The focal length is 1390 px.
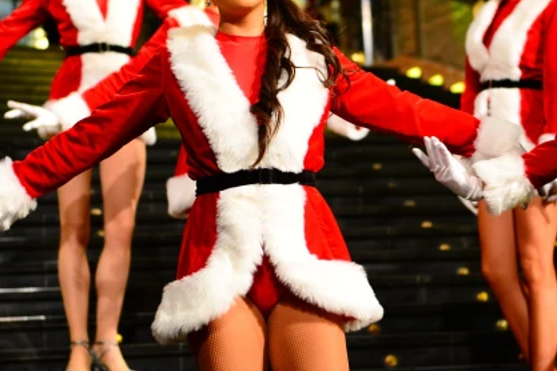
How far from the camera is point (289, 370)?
11.5ft

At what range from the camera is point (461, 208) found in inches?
323

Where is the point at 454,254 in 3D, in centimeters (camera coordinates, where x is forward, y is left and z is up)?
(730, -93, -36)

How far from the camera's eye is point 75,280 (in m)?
6.09

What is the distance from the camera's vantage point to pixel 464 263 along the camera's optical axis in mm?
7308

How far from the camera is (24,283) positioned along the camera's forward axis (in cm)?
703

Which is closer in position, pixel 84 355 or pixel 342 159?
pixel 84 355

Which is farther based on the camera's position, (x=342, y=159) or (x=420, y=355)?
(x=342, y=159)

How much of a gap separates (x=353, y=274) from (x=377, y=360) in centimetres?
275

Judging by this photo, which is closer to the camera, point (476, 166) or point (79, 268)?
point (476, 166)

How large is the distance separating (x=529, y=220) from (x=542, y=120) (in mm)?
424

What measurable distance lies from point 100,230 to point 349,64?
4089mm

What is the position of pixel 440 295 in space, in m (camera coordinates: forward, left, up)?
(6.88, -0.80, -0.55)

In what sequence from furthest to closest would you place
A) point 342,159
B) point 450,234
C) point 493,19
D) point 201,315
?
point 342,159, point 450,234, point 493,19, point 201,315

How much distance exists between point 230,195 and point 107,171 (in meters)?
2.68

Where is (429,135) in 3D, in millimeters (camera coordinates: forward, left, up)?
(3835, -418, 139)

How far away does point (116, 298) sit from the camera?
20.0ft

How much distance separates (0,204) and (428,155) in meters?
1.17

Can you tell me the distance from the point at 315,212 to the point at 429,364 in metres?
2.83

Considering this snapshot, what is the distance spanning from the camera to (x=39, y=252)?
7316 mm

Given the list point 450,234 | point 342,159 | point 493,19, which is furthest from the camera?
point 342,159

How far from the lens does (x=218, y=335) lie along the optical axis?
11.5ft

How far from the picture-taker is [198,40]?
3.73m
